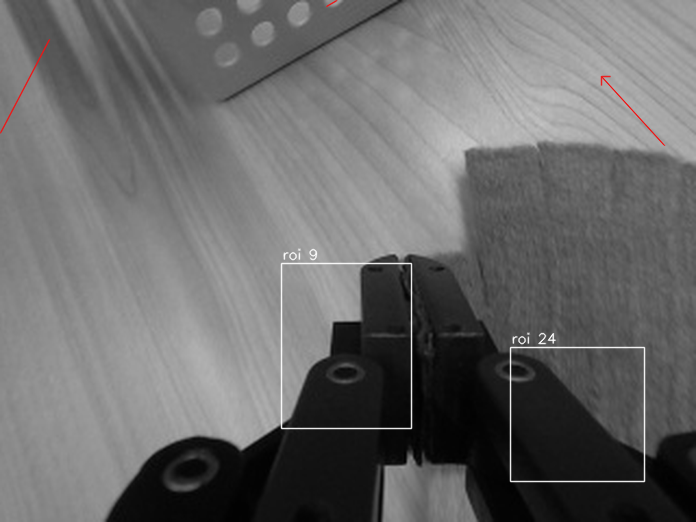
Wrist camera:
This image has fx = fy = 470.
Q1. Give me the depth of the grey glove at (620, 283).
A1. 141 millimeters

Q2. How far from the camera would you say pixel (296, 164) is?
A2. 178 millimeters

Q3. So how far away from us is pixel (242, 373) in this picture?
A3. 157 millimeters

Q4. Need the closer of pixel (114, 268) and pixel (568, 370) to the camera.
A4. Pixel (568, 370)

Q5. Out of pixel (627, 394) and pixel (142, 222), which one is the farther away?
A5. Pixel (142, 222)

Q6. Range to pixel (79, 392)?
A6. 162 millimeters

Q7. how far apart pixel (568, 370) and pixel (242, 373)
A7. 101 millimeters

